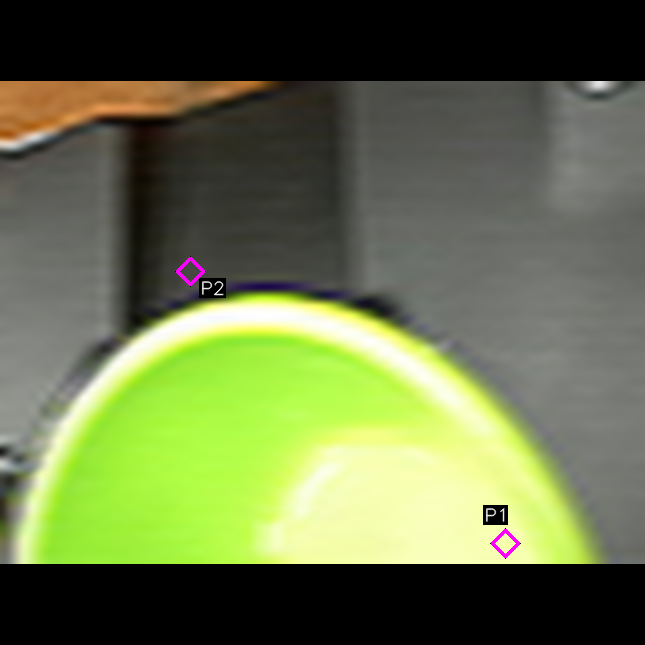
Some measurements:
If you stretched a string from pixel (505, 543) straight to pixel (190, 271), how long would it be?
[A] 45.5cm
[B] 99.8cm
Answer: [A] 45.5cm
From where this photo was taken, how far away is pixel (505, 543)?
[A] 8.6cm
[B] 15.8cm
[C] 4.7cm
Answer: [B] 15.8cm
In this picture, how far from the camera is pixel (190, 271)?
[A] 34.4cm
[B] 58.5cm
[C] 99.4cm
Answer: [B] 58.5cm
